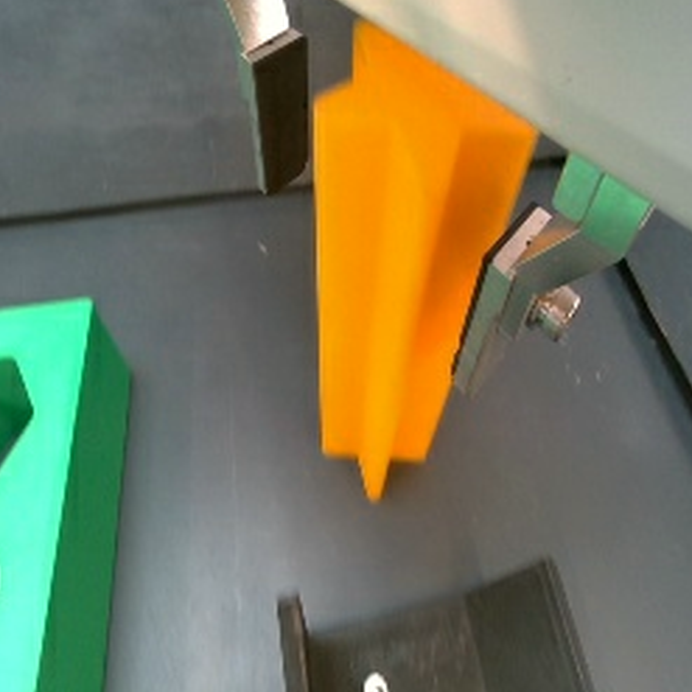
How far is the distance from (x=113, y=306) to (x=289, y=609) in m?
0.195

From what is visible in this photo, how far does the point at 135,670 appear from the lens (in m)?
0.183

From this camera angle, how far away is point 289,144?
140mm

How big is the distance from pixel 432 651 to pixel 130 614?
133 millimetres

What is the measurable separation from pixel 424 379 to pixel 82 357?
0.147 meters

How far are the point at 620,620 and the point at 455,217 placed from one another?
0.172m

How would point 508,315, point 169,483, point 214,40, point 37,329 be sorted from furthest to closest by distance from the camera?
point 214,40 > point 169,483 > point 37,329 > point 508,315

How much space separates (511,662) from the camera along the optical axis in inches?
6.87

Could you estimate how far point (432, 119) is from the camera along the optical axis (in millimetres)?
103

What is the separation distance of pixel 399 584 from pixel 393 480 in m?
0.037

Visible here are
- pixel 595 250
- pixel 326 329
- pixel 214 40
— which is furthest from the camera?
pixel 214 40

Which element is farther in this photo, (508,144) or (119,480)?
(119,480)

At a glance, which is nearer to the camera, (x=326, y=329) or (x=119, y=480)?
(x=326, y=329)

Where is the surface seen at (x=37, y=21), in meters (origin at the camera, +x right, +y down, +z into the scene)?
(-0.184, -0.146, 0.257)

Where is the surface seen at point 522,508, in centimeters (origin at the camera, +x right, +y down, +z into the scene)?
(8.8, 6.1, 21.9)

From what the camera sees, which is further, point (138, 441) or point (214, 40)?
point (214, 40)

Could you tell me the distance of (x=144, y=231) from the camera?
286 millimetres

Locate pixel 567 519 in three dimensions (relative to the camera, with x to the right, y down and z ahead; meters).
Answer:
(0.109, 0.064, 0.217)

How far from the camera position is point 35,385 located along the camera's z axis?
0.595 feet

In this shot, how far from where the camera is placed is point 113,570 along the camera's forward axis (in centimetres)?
19.8

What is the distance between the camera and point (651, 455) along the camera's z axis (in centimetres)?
23.3

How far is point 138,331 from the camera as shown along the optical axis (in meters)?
0.254

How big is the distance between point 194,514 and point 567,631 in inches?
6.46
